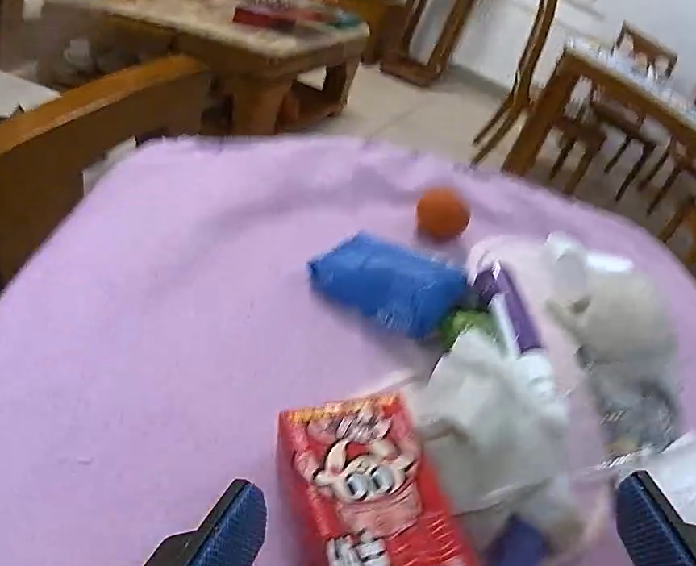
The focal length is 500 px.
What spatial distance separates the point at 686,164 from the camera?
2504mm

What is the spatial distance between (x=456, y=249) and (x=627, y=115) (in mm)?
3036

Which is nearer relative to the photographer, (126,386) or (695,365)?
(126,386)

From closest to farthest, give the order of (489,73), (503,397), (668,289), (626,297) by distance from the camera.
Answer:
(503,397)
(626,297)
(668,289)
(489,73)

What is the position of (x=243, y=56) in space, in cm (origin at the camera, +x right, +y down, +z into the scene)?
(-36.6, -74.7, 151.6)

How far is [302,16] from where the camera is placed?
1723mm

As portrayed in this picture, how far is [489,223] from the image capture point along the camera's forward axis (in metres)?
0.368

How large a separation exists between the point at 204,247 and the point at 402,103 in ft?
8.905

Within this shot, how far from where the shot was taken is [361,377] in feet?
0.756

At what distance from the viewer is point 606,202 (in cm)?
263.9

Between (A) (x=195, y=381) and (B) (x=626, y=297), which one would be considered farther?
(B) (x=626, y=297)

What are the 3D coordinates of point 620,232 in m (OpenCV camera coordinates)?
(0.259, -0.056, 0.431)

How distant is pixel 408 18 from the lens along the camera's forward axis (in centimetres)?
302.0

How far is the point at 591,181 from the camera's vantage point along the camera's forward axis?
110.80 inches

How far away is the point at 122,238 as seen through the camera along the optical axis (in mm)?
258

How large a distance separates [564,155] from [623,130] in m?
0.430

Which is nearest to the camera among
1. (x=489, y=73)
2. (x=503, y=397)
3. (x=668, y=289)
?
(x=503, y=397)

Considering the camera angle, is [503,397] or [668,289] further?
[668,289]

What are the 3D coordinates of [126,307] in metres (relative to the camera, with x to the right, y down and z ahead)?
(-0.107, 0.008, 0.224)

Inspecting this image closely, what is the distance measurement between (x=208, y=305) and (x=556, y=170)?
270.9 centimetres

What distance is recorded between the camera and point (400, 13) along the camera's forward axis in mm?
2961

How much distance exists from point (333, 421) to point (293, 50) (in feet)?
5.431

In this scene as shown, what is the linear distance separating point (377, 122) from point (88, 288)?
2.362 meters
